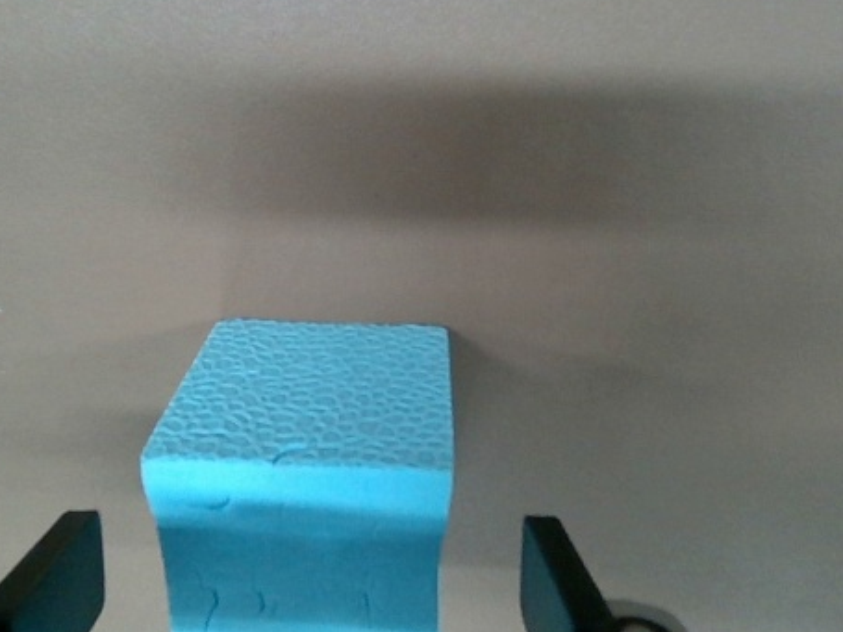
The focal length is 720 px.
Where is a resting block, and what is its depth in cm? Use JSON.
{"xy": [297, 455], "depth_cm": 14.0}
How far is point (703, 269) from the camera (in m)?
0.176
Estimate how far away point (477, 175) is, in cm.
17.2
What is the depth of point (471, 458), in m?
0.202
